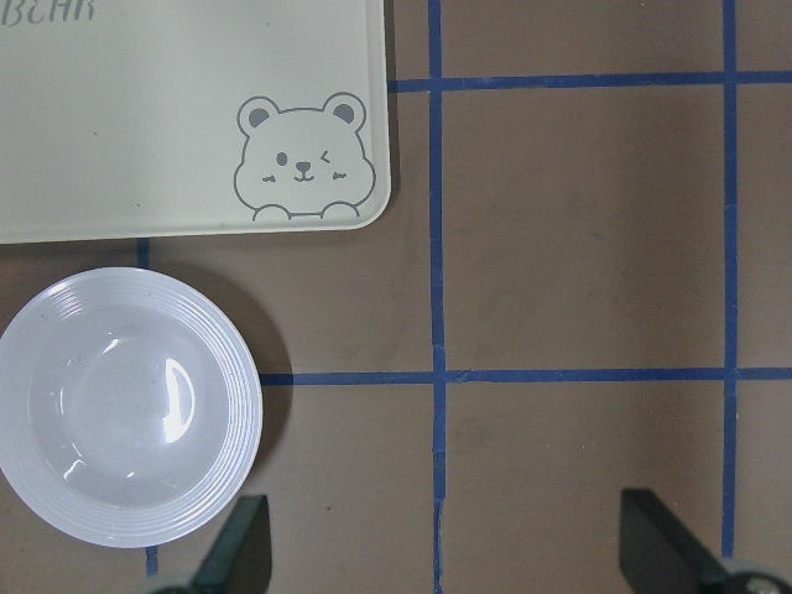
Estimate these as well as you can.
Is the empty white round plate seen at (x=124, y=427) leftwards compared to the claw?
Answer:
yes
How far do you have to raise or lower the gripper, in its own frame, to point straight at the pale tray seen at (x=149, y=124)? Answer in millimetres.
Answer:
up 170 millimetres
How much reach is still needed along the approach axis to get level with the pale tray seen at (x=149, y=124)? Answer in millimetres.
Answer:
about 325 millimetres
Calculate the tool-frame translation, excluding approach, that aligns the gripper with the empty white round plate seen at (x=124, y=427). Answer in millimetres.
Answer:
left 242 millimetres; down 80 millimetres
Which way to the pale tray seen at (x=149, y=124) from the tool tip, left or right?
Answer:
left
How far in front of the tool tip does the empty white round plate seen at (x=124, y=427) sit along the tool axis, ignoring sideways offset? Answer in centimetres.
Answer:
about 31.1 centimetres
